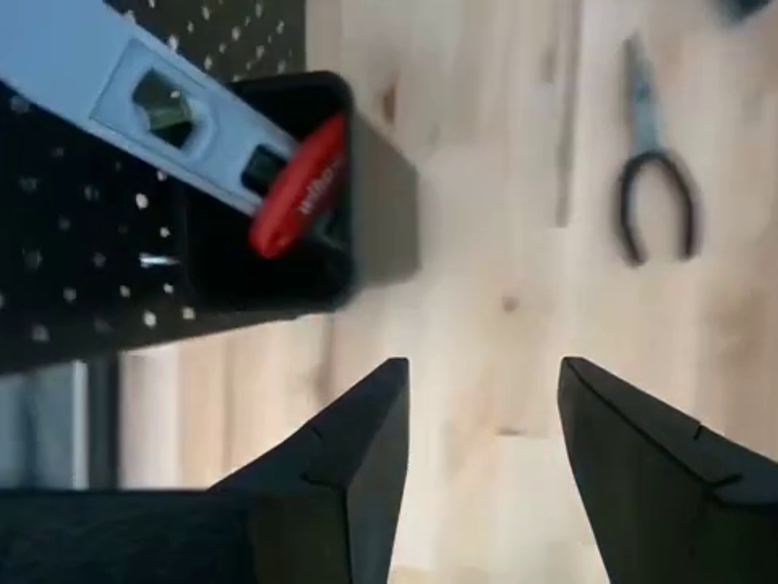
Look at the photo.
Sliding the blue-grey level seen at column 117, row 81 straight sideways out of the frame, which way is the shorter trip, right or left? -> left
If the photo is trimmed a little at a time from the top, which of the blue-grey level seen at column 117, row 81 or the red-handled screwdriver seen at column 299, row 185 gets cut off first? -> the blue-grey level
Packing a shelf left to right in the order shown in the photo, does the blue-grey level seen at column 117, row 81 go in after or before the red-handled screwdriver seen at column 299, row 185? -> before
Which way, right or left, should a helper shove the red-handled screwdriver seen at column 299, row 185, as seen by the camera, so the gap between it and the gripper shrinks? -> right
